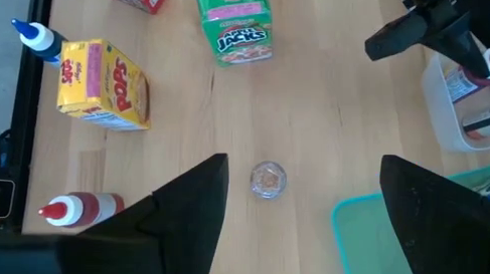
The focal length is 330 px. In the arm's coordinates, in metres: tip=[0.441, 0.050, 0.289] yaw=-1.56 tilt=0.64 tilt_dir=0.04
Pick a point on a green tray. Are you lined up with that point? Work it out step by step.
Green tray: at (360, 226)
Spot straight below the gripper: (290, 197)
Error right in the picture ≈ 0.084 m
Error up in the picture ≈ -0.032 m
Picture right, in the arm's axes = (cos(yaw), sin(yaw)) = (cos(-1.56), sin(-1.56)) = (0.011, -1.000)
Picture up, in the arm's axes = (-sin(yaw), cos(yaw)) = (1.000, 0.011)
Move = error right × picture right + error up × picture up = 0.084 × (0.011, -1.000) + (-0.032) × (1.000, 0.011) = (-0.031, -0.084) m
Target = tip + move = (0.441, 0.050) + (-0.031, -0.084) = (0.410, -0.034) m
Length of the move = √((-0.031)² + (-0.084)²) = 0.090 m
Lined up (within 0.02 m)? 0.090 ≥ 0.02, so no
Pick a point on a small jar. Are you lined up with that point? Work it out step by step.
Small jar: at (268, 179)
Spot straight below the gripper: (290, 197)
Error right in the picture ≈ -0.025 m
Error up in the picture ≈ 0.017 m
Picture right, in the arm's axes = (cos(yaw), sin(yaw)) = (cos(-1.56), sin(-1.56)) = (0.011, -1.000)
Picture up, in the arm's axes = (-sin(yaw), cos(yaw)) = (1.000, 0.011)
Move = error right × picture right + error up × picture up = -0.025 × (0.011, -1.000) + 0.017 × (1.000, 0.011) = (0.017, 0.025) m
Target = tip + move = (0.441, 0.050) + (0.017, 0.025) = (0.458, 0.075) m
Length of the move = √(0.017² + 0.025²) = 0.030 m
Lined up (within 0.02 m)? 0.030 ≥ 0.02, so no
